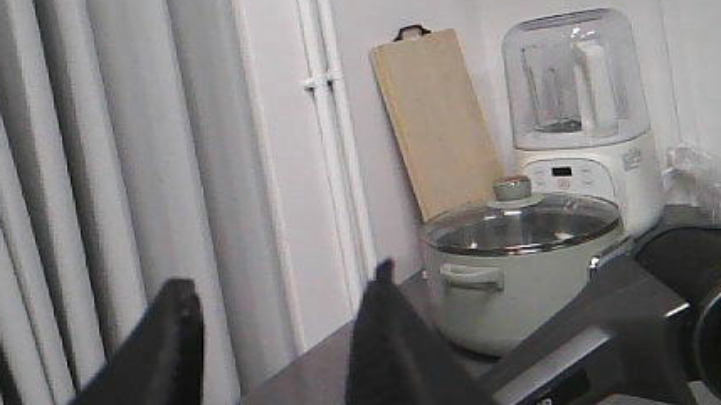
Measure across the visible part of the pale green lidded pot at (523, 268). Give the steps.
Physical size ≈ 24.9 cm
Edge pixels: (433, 316), (579, 195)
Size in the image = sqrt((579 - 433)^2 + (316 - 195)^2) = 190 px
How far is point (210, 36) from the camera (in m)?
1.06
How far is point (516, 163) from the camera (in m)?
1.41
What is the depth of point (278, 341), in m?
1.06
